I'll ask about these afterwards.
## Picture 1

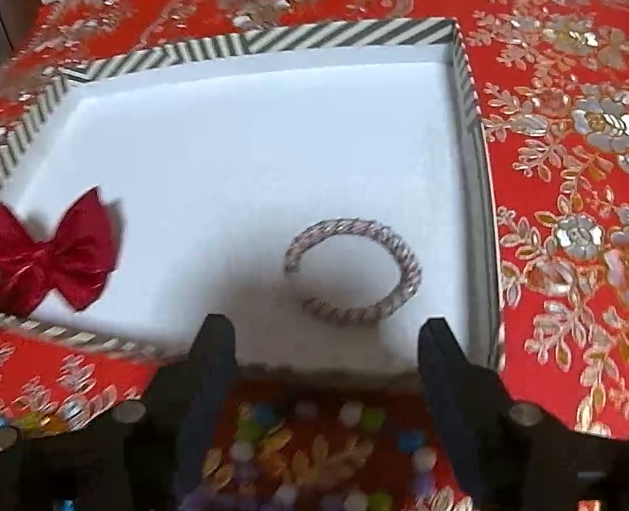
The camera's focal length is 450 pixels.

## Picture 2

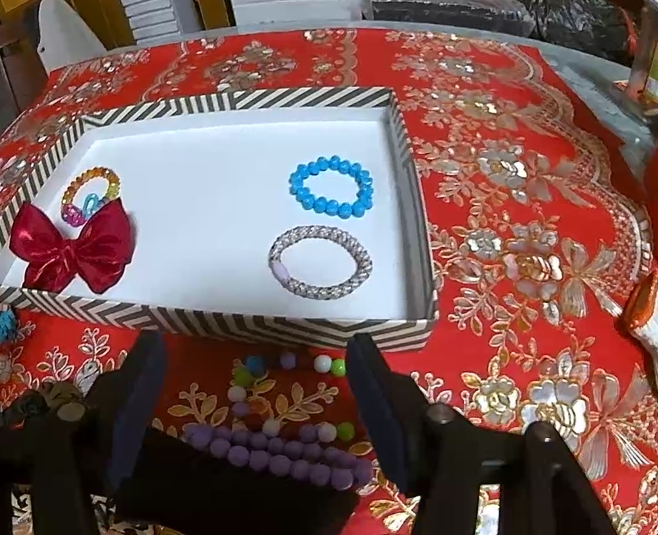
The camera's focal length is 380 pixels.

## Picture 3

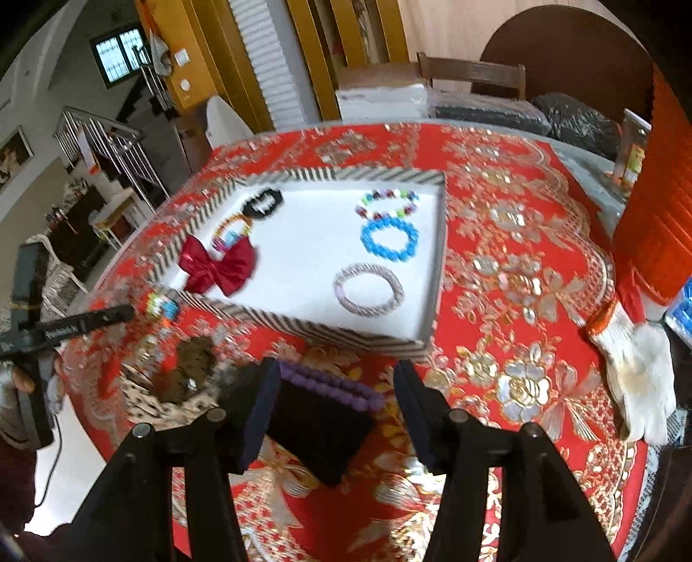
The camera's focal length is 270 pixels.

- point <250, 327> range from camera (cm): 24.3
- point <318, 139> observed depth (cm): 51.5
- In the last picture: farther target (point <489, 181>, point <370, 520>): point <489, 181>
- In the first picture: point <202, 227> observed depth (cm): 24.1
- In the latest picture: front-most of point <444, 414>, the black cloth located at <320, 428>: point <444, 414>
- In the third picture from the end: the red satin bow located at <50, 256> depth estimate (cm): 22.7
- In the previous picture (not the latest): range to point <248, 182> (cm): 28.3
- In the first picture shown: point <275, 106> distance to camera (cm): 28.3
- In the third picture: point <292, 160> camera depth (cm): 46.8
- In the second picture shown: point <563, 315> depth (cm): 20.7
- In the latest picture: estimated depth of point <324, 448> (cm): 14.4
